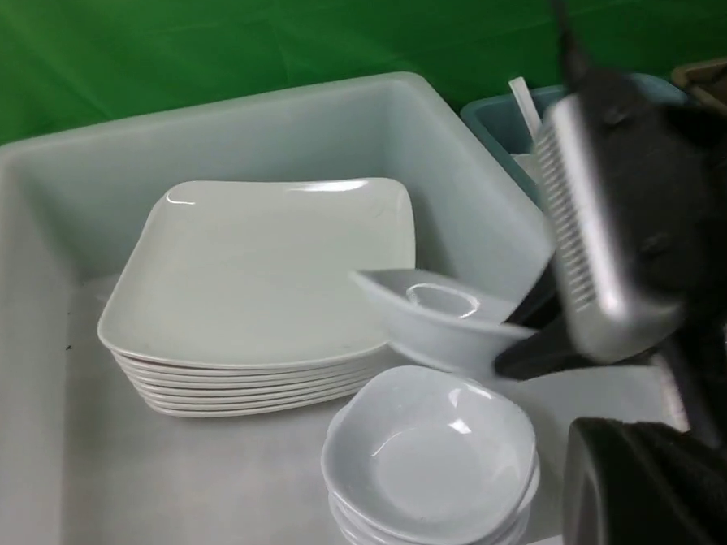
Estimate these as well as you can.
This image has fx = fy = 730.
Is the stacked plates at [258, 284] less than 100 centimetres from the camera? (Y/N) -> Y
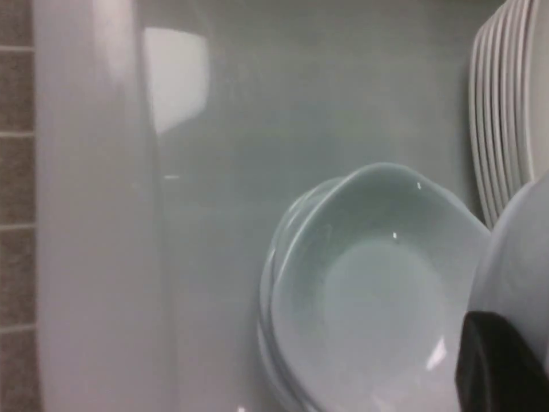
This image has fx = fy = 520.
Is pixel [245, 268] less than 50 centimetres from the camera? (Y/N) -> Y
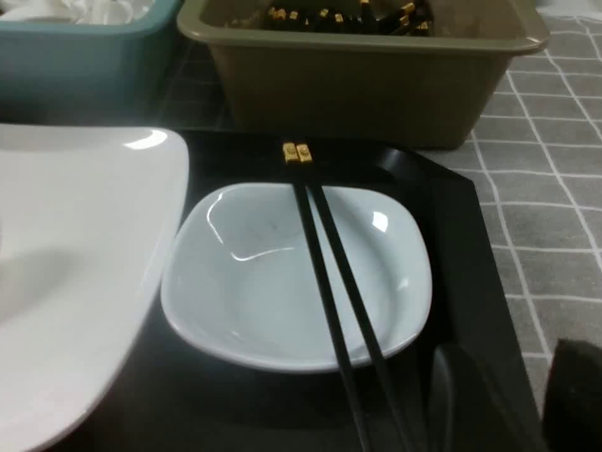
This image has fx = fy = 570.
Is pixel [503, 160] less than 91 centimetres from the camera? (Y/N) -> Y
